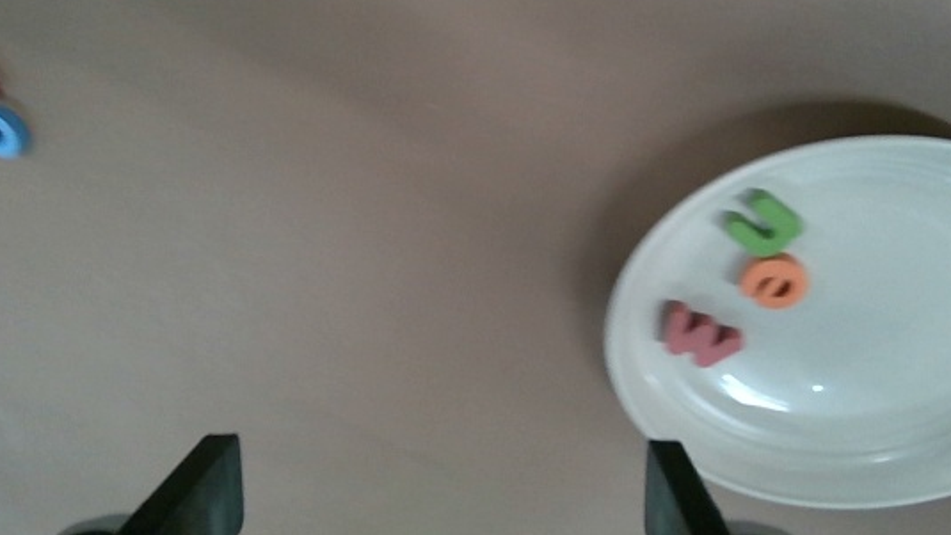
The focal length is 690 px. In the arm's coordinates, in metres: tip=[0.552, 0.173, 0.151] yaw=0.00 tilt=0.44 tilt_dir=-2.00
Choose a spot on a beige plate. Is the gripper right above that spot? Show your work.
Beige plate: at (916, 381)
Where the gripper would land: (535, 166)
Gap right in the picture ≈ 0.177 m
Gap up in the picture ≈ -0.092 m
Picture right, in the arm's axes = (cos(yaw), sin(yaw)) = (cos(0.00), sin(0.00)) = (1.000, 0.000)
Picture up, in the arm's axes = (-sin(yaw), cos(yaw)) = (0.000, 1.000)
Move = gap right · picture right + gap up · picture up = 0.177 · (1.000, 0.000) + (-0.092) · (0.000, 1.000) = (0.177, -0.092) m
Target = tip + move = (0.552, 0.173) + (0.177, -0.092) = (0.729, 0.081) m
Distance to move = √(0.177² + (-0.092)²) = 0.199 m
Lined up (within 0.02 m)? 0.199 ≥ 0.02, so no
